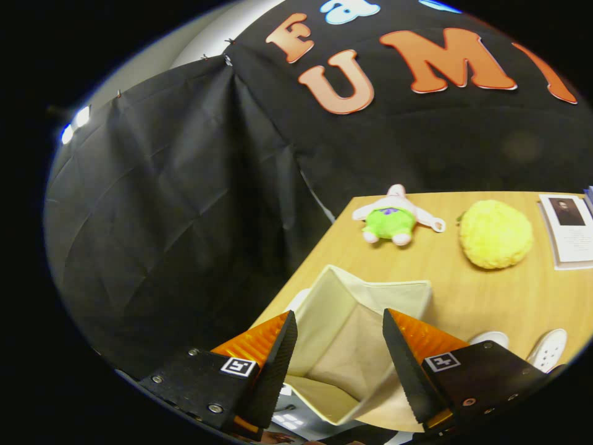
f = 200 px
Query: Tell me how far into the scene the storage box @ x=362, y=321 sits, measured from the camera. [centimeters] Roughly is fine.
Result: Roughly 38 cm from the viewpoint.
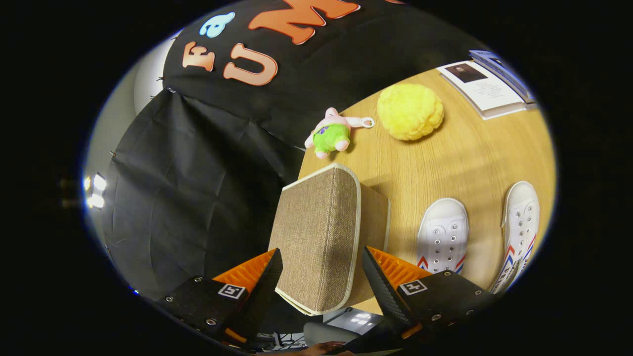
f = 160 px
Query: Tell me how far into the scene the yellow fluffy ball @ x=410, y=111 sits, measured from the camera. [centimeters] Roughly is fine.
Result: Roughly 27 cm from the viewpoint.
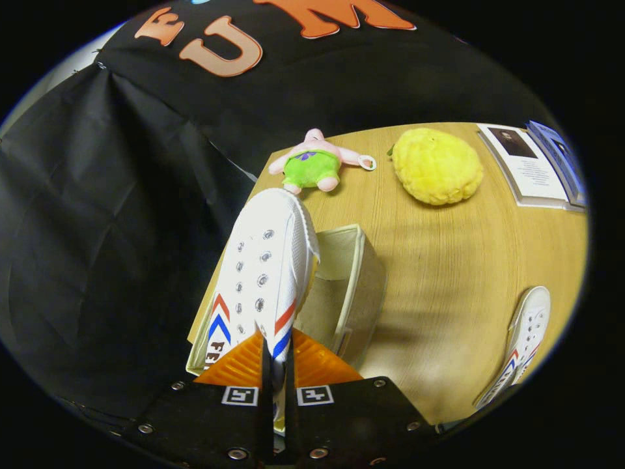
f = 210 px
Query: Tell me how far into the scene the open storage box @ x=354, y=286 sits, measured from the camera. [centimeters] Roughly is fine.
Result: Roughly 19 cm from the viewpoint.
